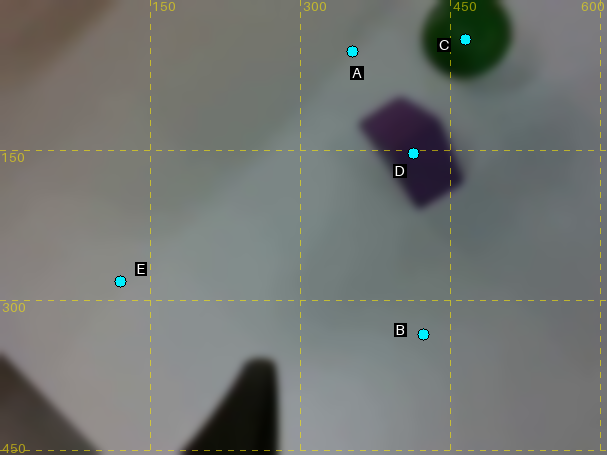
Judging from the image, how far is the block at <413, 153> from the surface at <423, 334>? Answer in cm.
9.2
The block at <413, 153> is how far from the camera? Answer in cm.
28.7
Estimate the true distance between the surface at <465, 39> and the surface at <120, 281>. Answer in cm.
21.3
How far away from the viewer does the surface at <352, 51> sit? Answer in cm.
32.1
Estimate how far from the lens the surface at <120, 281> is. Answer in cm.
30.9
